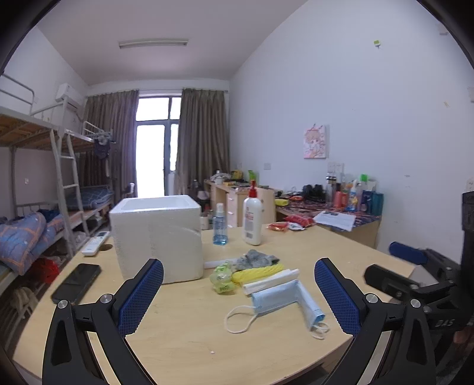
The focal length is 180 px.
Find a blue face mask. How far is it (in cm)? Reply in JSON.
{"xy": [284, 302], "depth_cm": 27.6}
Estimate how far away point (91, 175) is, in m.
2.818
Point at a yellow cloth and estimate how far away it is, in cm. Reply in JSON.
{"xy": [258, 272], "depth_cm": 33.9}
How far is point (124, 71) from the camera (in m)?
2.355
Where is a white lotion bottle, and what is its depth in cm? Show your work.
Pixel: (252, 219)
Edges: (243, 213), (262, 214)
Span in pixels = sqrt((262 - 243)^2 + (214 - 213)^2) = 19 px
Actual span: about 6.0 cm
Distance = focal length * actual span / span in pixels = 180 * 6.0 / 19 = 56.8 cm
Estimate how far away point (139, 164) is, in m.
3.341
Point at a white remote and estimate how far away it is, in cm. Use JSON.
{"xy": [95, 243], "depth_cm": 43.4}
